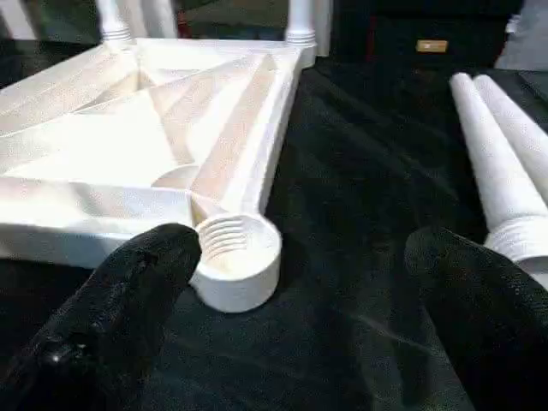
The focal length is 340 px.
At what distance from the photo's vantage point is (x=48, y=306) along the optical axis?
0.201 meters

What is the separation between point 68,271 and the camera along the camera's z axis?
22.3cm

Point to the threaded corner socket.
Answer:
(236, 257)

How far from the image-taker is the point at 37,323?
0.192 meters
